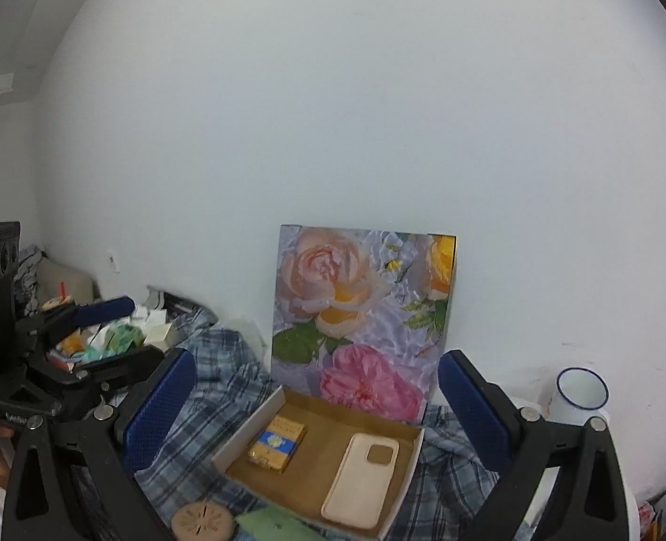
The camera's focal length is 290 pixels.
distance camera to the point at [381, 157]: 428 millimetres.
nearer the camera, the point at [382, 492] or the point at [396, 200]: The point at [382, 492].
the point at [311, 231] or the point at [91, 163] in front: The point at [311, 231].
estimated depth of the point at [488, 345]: 448 millimetres.
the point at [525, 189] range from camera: 352 millimetres.
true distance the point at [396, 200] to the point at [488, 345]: 299 millimetres.
